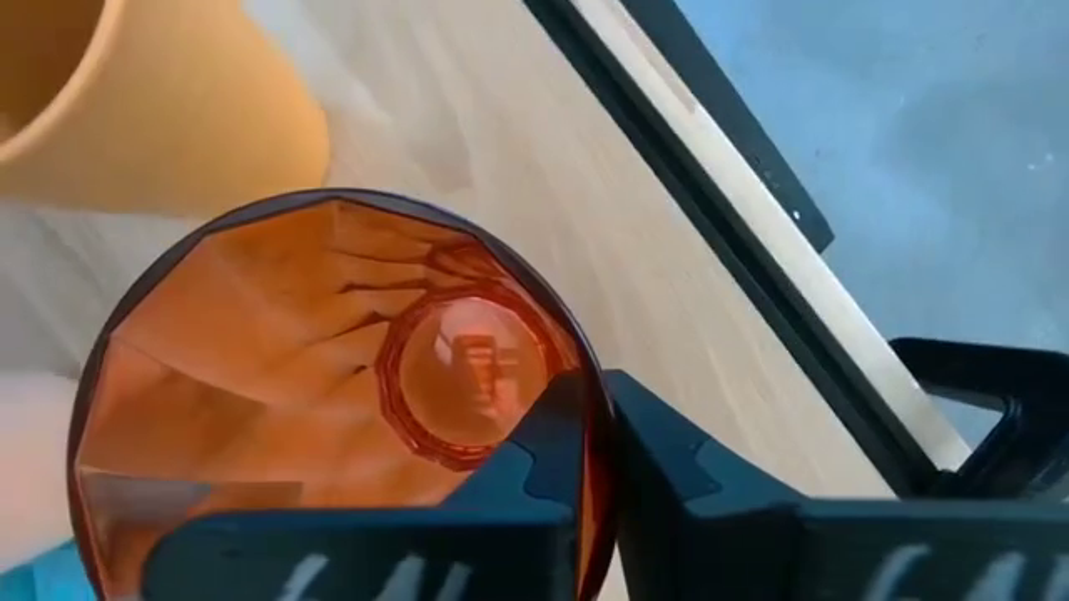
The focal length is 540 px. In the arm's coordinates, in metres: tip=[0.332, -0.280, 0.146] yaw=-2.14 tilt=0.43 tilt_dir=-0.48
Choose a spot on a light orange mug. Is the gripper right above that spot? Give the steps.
Light orange mug: pixel (161, 116)
Going straight down, the gripper lands at: (583, 367)
Offset right in the image ≈ -0.093 m
Offset up in the image ≈ 0.059 m
Image right, in the arm's axes = (cos(yaw), sin(yaw)) = (cos(-2.14), sin(-2.14)) = (-0.539, -0.842)
Image up, in the arm's axes = (-sin(yaw), cos(yaw)) = (0.842, -0.539)
Move = offset right × image right + offset up × image up = -0.093 × (-0.539, -0.842) + 0.059 × (0.842, -0.539) = (0.100, 0.047) m
Target = tip + move = (0.332, -0.280) + (0.100, 0.047) = (0.432, -0.233) m
Length of the move = √(0.100² + 0.047²) = 0.110 m
Lined up (within 0.02 m)? 0.110 ≥ 0.02, so no
